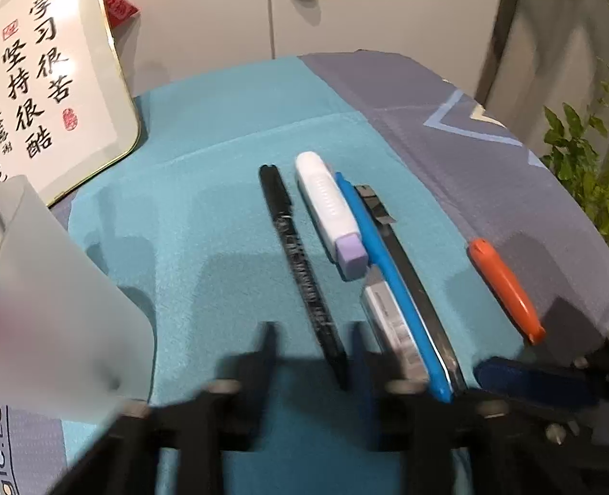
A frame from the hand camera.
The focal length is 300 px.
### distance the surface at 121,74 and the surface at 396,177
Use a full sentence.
The distance from the surface at 121,74 to the surface at 396,177 is 9.5 inches.

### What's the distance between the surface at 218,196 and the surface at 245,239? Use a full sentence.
The surface at 245,239 lies at a distance from the surface at 218,196 of about 1.6 inches.

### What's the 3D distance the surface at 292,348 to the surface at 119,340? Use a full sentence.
The straight-line distance between the surface at 292,348 and the surface at 119,340 is 2.9 inches.

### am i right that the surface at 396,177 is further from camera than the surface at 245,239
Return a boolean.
True

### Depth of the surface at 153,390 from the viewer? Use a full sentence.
The surface at 153,390 has a depth from the camera of 4.4 inches.

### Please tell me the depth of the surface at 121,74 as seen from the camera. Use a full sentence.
Looking through the camera, the surface at 121,74 is about 7.2 inches away.

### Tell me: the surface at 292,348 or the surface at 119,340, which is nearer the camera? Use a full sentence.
Between the surface at 292,348 and the surface at 119,340, the one more in the foreground is the surface at 119,340.

